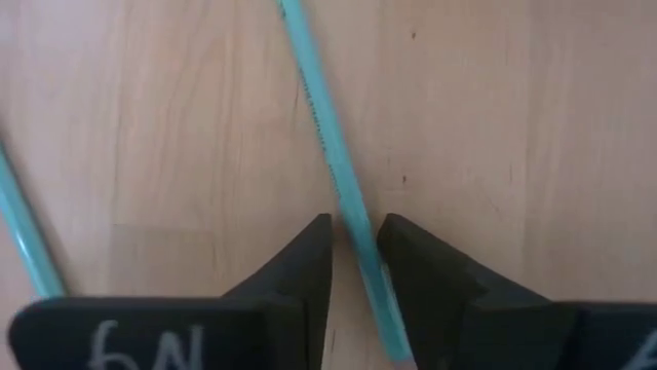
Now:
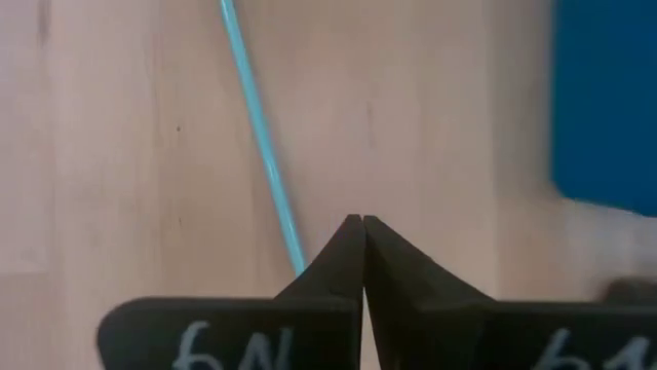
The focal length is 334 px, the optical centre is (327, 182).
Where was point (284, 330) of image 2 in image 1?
on the gripper
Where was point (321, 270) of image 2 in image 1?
on the gripper
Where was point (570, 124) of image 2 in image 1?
out of view
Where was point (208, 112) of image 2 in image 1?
out of view
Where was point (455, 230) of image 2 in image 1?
out of view
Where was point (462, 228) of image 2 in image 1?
out of view
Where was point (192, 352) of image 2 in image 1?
on the gripper
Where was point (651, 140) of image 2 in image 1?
out of view
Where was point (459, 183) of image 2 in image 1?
out of view
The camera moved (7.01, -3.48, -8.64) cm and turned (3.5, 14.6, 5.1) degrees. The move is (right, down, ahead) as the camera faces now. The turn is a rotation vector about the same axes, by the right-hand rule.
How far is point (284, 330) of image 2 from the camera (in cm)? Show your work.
Same point in image 1: it moves with the camera, so can't triangulate
Depth ≈ 3.5 cm
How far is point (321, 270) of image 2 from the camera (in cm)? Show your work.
Same point in image 1: it moves with the camera, so can't triangulate
Depth ≈ 6.8 cm
